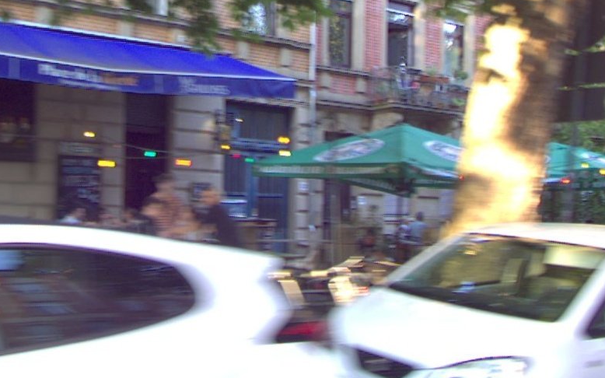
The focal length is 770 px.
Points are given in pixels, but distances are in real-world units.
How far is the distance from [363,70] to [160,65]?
7886mm

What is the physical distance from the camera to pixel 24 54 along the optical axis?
11.8 metres

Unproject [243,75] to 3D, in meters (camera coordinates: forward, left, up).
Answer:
(14.72, 1.15, 2.07)

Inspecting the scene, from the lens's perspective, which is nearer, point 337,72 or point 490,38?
point 490,38

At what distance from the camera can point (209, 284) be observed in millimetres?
3234

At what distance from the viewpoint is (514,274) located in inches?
261

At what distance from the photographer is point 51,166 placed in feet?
48.0

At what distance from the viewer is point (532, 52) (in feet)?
24.1

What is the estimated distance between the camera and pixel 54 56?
1224 cm

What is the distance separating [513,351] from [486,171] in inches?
122

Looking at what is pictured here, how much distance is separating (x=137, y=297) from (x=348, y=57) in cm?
1778

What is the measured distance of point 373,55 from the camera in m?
21.0

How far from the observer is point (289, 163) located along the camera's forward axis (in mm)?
14157

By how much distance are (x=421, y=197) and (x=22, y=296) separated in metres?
19.8

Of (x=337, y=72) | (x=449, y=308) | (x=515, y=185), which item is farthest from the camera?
(x=337, y=72)

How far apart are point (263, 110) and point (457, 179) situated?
1308 cm

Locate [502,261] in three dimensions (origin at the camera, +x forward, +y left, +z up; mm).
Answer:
(6603, -1568, -573)

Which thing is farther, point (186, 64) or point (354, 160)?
point (186, 64)

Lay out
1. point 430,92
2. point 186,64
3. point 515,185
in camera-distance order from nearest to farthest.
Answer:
point 515,185
point 186,64
point 430,92

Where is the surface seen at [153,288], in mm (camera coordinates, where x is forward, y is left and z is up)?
(3310, 654, -424)

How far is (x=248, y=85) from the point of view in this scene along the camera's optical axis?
14.7m

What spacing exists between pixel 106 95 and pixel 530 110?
10261 millimetres
